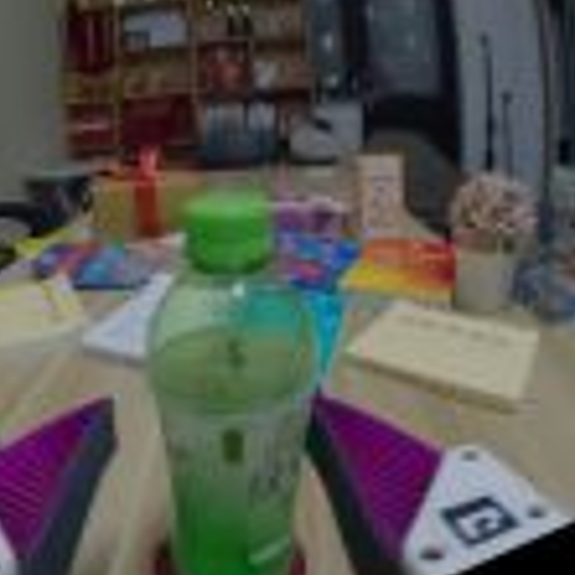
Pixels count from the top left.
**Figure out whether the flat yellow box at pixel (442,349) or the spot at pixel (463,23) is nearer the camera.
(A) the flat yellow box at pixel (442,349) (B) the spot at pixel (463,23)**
(A)

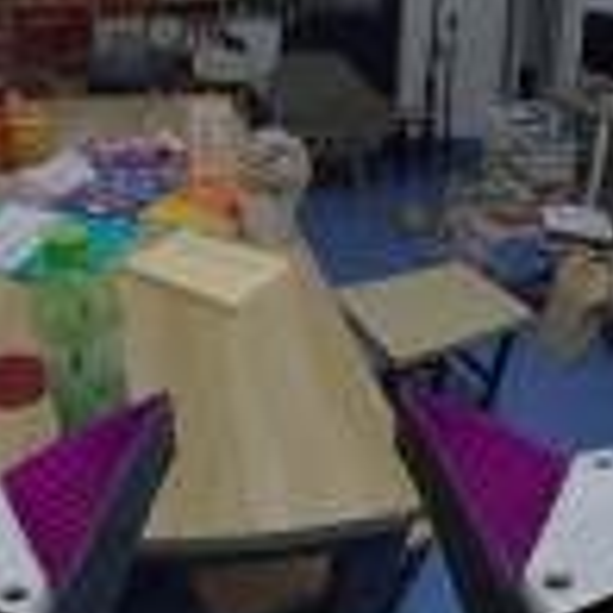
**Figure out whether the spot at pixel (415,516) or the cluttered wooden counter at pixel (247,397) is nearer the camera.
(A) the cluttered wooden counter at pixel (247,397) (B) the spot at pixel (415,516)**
(B)

